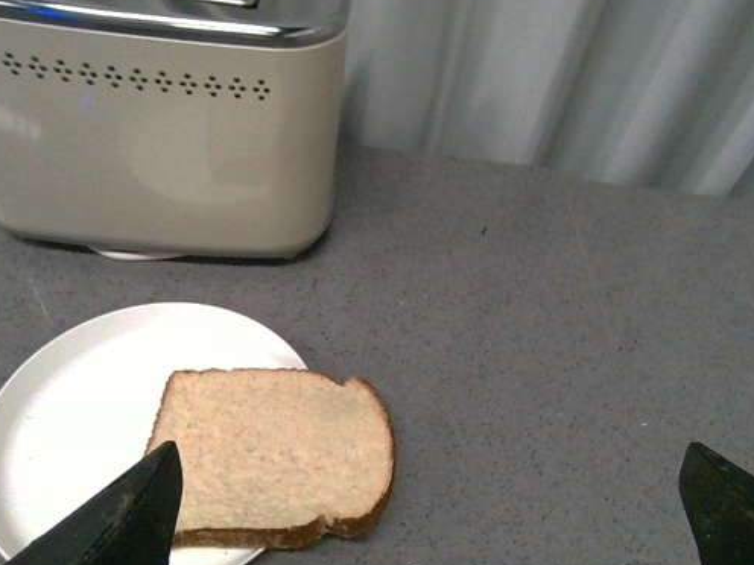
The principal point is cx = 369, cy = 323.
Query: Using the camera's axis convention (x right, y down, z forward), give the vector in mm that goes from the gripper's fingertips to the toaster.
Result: [-140, -149, 243]
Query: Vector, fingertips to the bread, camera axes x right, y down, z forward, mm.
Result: [-53, 46, 228]
